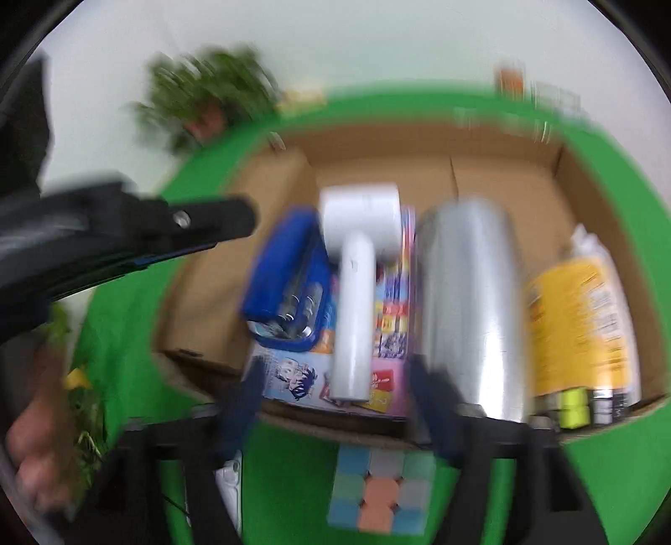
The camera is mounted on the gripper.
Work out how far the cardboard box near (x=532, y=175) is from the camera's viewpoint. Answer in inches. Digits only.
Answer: 11.1
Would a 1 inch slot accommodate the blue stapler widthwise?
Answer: No
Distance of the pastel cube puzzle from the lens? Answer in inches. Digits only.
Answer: 6.5
